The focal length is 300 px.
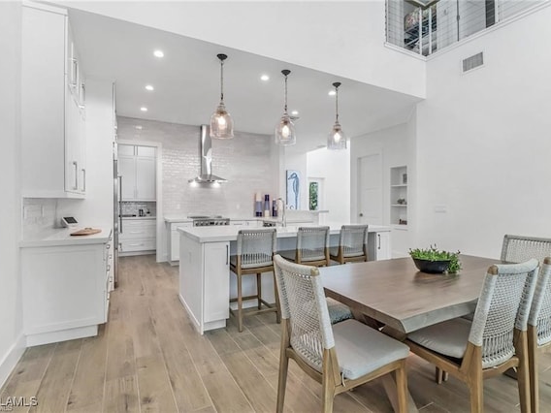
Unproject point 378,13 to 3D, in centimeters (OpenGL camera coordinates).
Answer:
(144, 270, -412)

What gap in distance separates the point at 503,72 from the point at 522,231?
6.58ft

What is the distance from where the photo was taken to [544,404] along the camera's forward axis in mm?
1732

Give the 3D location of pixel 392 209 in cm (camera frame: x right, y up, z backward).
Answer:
(250, -7, -630)

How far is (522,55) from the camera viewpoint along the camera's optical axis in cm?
353

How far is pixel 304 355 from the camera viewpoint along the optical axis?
1.45 meters

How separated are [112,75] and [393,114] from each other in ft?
15.0

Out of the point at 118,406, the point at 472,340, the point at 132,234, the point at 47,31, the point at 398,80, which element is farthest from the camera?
the point at 132,234

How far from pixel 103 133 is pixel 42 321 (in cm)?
236

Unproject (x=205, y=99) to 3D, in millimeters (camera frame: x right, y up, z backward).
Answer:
(-1124, 1718, -4781)

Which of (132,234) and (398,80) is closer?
(398,80)

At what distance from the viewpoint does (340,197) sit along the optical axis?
37.3ft

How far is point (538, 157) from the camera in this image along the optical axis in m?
3.39

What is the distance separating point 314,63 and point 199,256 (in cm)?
263

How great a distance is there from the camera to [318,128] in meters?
6.49

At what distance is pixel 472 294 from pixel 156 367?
6.90 feet

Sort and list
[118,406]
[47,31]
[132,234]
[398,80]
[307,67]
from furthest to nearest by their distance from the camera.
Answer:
[132,234] > [398,80] > [307,67] > [47,31] > [118,406]

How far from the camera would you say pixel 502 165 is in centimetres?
374

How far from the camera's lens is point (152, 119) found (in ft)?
19.7

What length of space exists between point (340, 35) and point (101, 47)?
2794 millimetres

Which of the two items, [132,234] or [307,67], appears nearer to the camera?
[307,67]

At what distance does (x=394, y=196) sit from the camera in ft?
20.8
